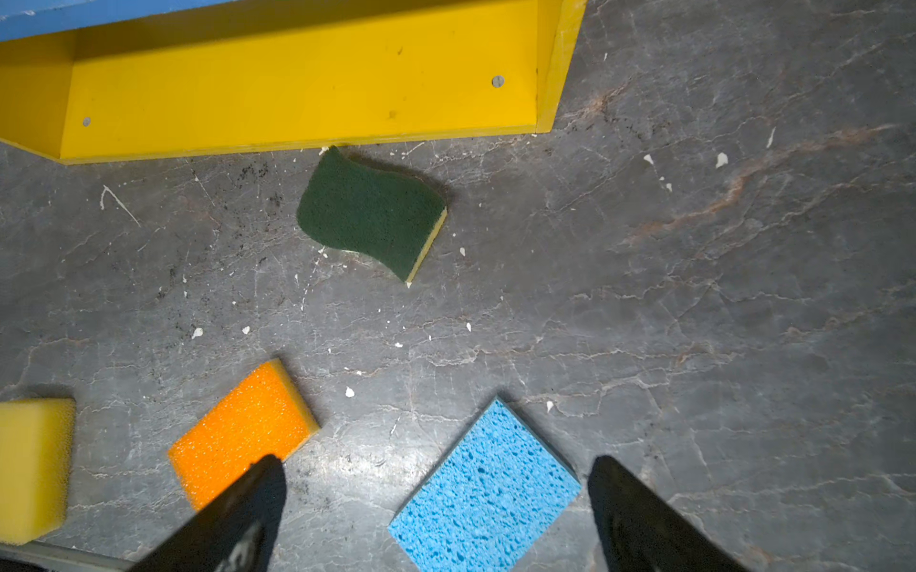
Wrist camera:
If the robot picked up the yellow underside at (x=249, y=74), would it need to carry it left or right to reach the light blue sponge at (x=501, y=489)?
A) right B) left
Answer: A) right
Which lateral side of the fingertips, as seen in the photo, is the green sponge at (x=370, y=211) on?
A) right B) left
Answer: B) left
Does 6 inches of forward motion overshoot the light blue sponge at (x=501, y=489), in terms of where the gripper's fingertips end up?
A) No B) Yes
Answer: B) Yes
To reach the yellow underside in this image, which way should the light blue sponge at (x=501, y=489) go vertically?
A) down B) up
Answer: B) up
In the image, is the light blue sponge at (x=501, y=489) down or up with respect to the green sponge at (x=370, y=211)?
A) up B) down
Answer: B) down
